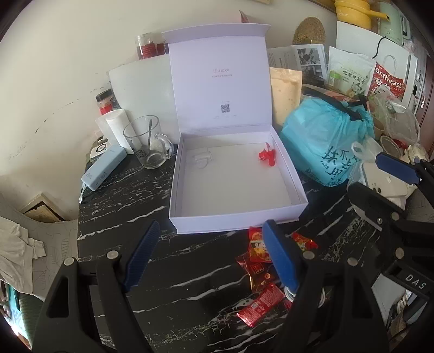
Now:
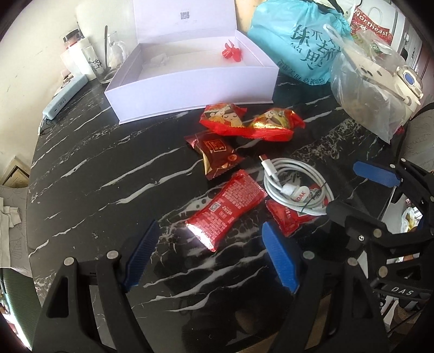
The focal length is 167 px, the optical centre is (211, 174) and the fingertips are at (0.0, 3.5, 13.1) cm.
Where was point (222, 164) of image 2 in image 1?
[261, 282]
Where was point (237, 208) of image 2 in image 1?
[267, 306]
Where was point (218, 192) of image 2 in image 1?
[257, 296]
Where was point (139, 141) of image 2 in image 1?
[198, 255]
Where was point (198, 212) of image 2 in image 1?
[245, 308]
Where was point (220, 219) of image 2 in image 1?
[258, 312]
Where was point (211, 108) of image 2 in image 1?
[255, 238]
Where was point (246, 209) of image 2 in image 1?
[272, 306]
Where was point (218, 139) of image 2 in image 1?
[259, 263]
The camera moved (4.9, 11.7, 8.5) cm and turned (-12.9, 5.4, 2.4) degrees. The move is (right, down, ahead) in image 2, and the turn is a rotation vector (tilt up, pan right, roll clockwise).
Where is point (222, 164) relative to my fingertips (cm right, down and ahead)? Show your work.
In image 1: (261, 282)
Lens distortion: too large to triangulate
Depth ≈ 15.5 cm
Right of the camera = (x − centre x) × depth / focal length = (222 − 211) × 15.5 / 167 = 1.0 cm
Down from the camera = (y − centre y) × depth / focal length = (164 − 174) × 15.5 / 167 = -0.9 cm
From the fingertips = (right, down, depth) − fingertips = (1.0, -0.9, 15.5) − (0.0, 3.5, 13.1) = (1.0, -4.4, 2.4) cm
Between the fingers? no
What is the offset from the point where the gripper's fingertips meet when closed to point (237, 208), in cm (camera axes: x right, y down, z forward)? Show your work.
In image 1: (267, 306)
Lens distortion: too large to triangulate
Depth ≈ 13.7 cm
Right of the camera = (x − centre x) × depth / focal length = (237 − 211) × 13.7 / 167 = 2.1 cm
Down from the camera = (y − centre y) × depth / focal length = (208 − 174) × 13.7 / 167 = 2.8 cm
From the fingertips = (right, down, depth) − fingertips = (2.1, 2.8, 13.7) − (0.0, 3.5, 13.1) = (2.1, -0.7, 0.6) cm
Between the fingers? maybe
